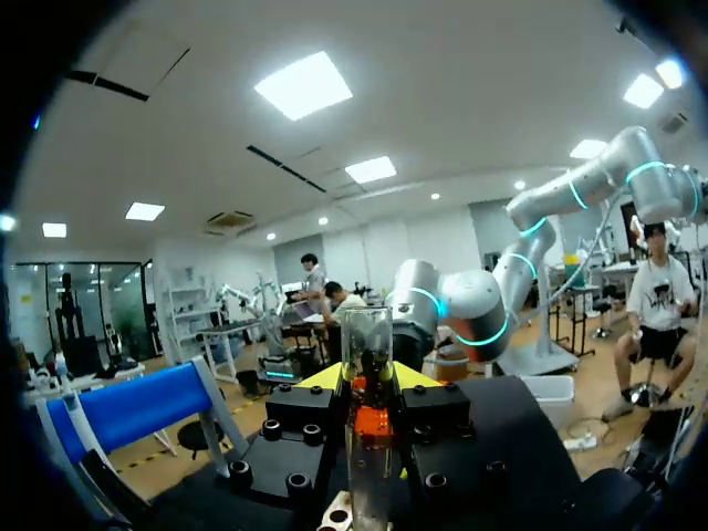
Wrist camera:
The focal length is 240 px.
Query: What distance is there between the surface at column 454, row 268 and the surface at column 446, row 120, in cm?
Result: 357.9
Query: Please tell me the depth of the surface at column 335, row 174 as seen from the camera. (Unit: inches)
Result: 120.0
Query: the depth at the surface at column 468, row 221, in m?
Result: 4.970
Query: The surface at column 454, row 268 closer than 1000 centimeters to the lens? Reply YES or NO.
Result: YES.
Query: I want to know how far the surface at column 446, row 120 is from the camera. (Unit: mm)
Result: 2011
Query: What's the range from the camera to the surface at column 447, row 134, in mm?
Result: 2297
